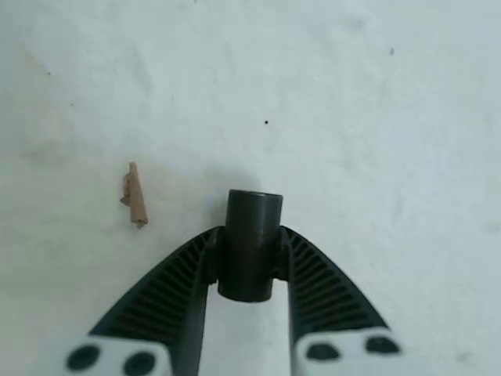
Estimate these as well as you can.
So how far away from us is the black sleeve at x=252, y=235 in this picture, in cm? About 11.4 centimeters from the camera.
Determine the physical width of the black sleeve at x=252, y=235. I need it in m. I'd put it at 0.018 meters.
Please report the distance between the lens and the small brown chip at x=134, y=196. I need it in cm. I'd estimate 12.1 centimeters.
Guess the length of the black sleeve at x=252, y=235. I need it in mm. close to 36 millimeters
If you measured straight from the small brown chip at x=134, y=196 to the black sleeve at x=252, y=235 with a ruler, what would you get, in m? Estimated: 0.043 meters.
